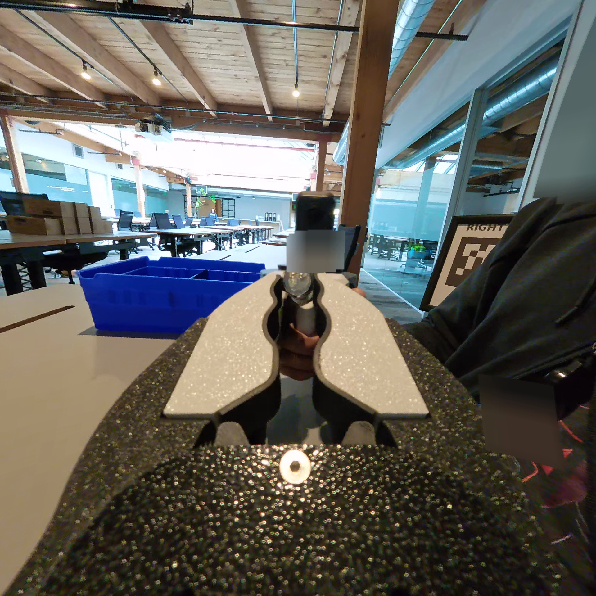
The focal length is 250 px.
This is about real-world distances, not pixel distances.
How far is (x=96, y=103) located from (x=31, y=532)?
730.3cm

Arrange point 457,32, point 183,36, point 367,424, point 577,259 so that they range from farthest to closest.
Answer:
1. point 183,36
2. point 457,32
3. point 577,259
4. point 367,424

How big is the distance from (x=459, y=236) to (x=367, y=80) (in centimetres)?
130.2

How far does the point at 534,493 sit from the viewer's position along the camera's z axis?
0.629 ft

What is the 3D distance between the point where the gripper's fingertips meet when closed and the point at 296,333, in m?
0.118

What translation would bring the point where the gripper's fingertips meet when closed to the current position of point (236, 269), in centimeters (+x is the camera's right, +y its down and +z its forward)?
(-15.1, -5.9, 46.8)

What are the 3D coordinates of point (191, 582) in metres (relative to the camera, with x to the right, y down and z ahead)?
(-0.016, 0.042, 0.037)

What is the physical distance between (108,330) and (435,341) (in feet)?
1.782

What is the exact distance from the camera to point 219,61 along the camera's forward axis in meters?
3.947

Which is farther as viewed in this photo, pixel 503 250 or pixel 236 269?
pixel 236 269

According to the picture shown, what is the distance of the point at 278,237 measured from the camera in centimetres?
444.5

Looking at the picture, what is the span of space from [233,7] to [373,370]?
4172mm

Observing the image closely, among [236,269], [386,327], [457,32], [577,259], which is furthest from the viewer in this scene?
[457,32]

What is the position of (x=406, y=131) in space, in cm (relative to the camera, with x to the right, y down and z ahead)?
(173.1, -265.2, 398.9)

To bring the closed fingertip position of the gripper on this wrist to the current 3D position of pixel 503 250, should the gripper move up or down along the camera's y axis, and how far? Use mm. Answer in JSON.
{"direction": "up", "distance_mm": 57}

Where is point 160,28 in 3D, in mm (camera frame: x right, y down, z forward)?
(-1829, -3574, 3315)

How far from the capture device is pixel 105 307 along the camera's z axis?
1.354 ft

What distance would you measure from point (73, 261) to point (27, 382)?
271.8cm

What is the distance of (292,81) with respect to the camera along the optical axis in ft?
14.045

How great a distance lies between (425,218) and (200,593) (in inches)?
188.30

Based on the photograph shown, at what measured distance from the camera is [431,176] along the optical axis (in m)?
4.072

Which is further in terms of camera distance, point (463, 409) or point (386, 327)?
point (386, 327)

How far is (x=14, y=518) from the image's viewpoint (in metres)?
0.163

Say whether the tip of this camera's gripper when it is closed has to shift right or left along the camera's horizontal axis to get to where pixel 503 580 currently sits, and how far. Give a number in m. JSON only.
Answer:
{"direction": "right", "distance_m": 0.031}

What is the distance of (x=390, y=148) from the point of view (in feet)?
14.910

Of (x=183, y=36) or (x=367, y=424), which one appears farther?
(x=183, y=36)

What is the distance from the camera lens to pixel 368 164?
159.4 centimetres
